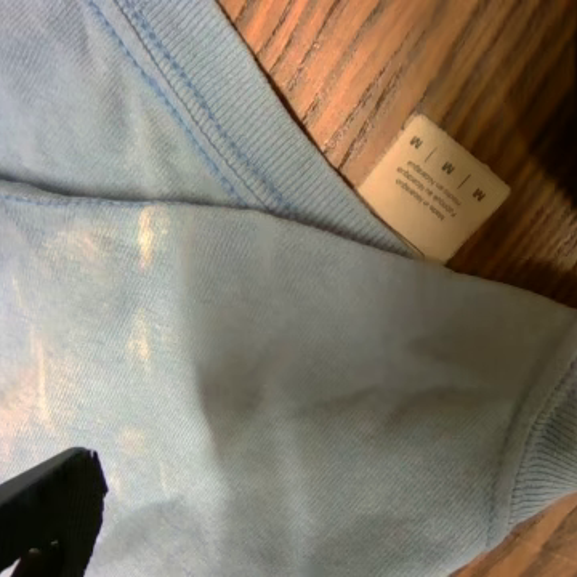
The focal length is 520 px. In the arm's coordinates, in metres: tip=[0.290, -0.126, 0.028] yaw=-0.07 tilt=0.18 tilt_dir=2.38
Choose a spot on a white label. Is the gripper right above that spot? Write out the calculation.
White label: at (433, 191)
Going straight down, the gripper lands at: (363, 391)
Gap right in the image ≈ 0.014 m
Gap up in the image ≈ 0.047 m
Image right, in the arm's axes = (cos(yaw), sin(yaw)) = (cos(-0.07), sin(-0.07)) = (0.998, -0.070)
Image up, in the arm's axes = (-sin(yaw), cos(yaw)) = (0.070, 0.998)
Move = gap right × image right + gap up × image up = 0.014 × (0.998, -0.070) + 0.047 × (0.070, 0.998) = (0.017, 0.046) m
Goal = tip + move = (0.290, -0.126) + (0.017, 0.046) = (0.307, -0.080) m
Distance to move = √(0.017² + 0.046²) = 0.049 m
Lined up (within 0.02 m)? 0.049 ≥ 0.02, so no
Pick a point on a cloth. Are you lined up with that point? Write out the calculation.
Cloth: at (137, 295)
Going straight down, the gripper lands at: (363, 391)
Gap right in the image ≈ -0.058 m
Gap up in the image ≈ 0.019 m
Image right, in the arm's axes = (cos(yaw), sin(yaw)) = (cos(-0.07), sin(-0.07)) = (0.998, -0.070)
Image up, in the arm's axes = (-sin(yaw), cos(yaw)) = (0.070, 0.998)
Move = gap right × image right + gap up × image up = -0.058 × (0.998, -0.070) + 0.019 × (0.070, 0.998) = (-0.057, 0.023) m
Goal = tip + move = (0.290, -0.126) + (-0.057, 0.023) = (0.233, -0.103) m
Distance to move = √((-0.057)² + 0.023²) = 0.061 m
Lined up (within 0.02 m)? 0.061 ≥ 0.02, so no
